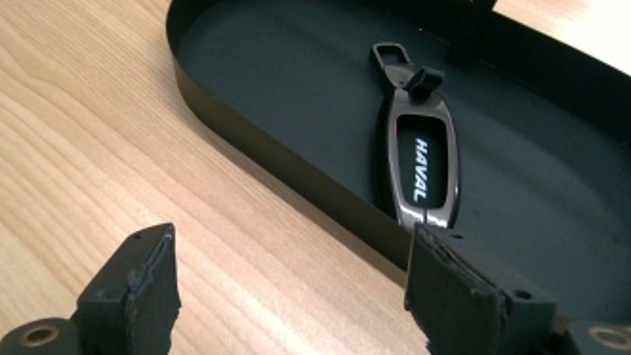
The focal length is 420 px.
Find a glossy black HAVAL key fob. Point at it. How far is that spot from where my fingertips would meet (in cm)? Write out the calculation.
Where the fingertips would meet: pixel (289, 252), depth ≈ 11.2 cm
Glossy black HAVAL key fob: pixel (418, 153), depth ≈ 20.7 cm
Ahead = object depth - fingertip depth = 20.7 - 11.2 = 9.5 cm
Right of the fingertips ≈ 7.2 cm
Down from the fingertips ≈ -4.4 cm
Total distance = √(ahead² + right² + down²) = √(9.5² + 7.2² + (-4.4)²) = 12.7 cm
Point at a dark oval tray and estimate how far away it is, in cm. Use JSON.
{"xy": [553, 115], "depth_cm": 23.8}
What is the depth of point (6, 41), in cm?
26.4
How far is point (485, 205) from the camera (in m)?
0.210
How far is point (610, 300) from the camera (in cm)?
18.7
